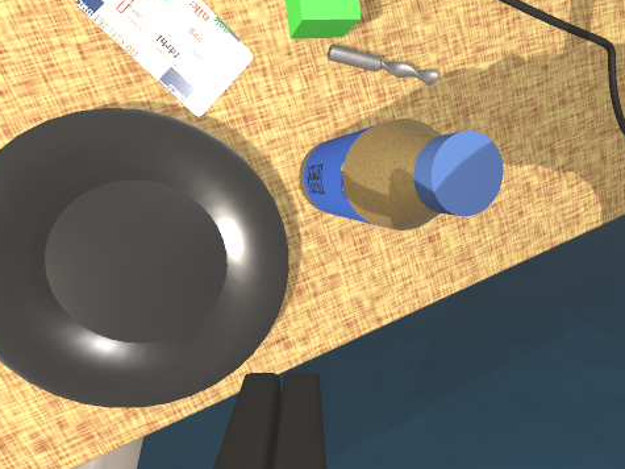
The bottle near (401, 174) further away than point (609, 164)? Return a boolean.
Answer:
False
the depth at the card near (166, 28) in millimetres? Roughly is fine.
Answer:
266
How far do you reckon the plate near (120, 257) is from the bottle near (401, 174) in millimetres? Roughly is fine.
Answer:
191
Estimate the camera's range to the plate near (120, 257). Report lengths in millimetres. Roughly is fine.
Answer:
270
